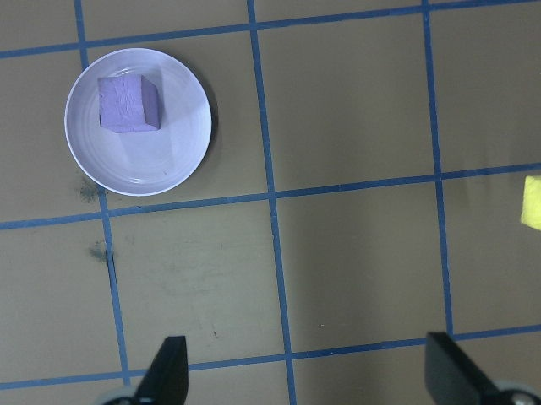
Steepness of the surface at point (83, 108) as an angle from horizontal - 32 deg
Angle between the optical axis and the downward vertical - 3 deg
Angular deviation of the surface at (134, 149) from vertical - 88 deg
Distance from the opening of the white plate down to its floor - 0.023 meters
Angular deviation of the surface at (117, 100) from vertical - 88 deg
